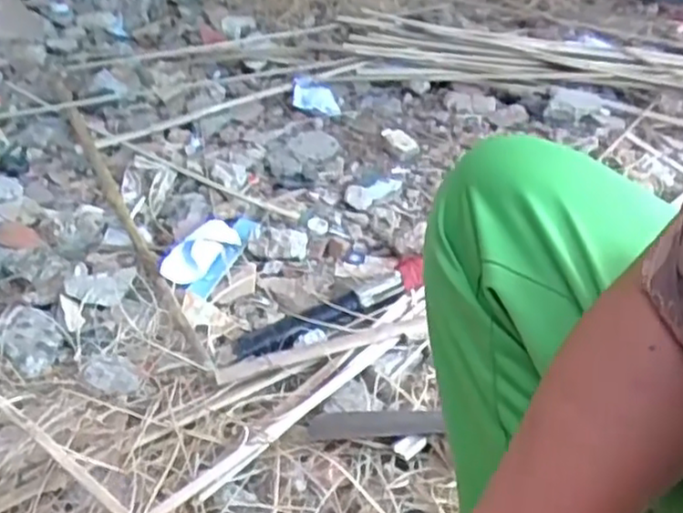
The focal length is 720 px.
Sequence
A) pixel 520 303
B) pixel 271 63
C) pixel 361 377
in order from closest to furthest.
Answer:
1. pixel 520 303
2. pixel 361 377
3. pixel 271 63

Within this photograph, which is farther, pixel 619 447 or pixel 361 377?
pixel 361 377

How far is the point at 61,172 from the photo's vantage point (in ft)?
4.469

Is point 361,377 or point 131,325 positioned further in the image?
point 131,325

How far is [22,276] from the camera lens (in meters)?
1.085

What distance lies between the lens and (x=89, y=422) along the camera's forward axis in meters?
0.867

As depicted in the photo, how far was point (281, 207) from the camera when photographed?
1.208 metres

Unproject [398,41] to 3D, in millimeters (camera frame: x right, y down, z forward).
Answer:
(132, -493, 1645)

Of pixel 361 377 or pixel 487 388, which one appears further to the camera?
pixel 361 377

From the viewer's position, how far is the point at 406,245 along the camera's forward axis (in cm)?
105.7

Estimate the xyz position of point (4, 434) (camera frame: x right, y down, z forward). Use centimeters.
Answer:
(-40.1, 21.2, 85.2)

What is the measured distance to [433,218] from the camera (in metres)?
0.515

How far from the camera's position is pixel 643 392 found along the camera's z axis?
32.6cm

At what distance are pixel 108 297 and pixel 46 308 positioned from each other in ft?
0.298

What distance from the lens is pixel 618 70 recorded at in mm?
1456

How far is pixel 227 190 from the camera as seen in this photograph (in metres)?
1.265

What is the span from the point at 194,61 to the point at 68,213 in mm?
693

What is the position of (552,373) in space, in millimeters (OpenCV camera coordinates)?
(106, 59, 362)

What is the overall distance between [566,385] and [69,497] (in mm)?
628

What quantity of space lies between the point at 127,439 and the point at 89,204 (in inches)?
21.43

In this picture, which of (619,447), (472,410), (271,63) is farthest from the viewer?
(271,63)

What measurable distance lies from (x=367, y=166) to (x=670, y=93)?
605mm

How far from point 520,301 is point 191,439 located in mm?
493
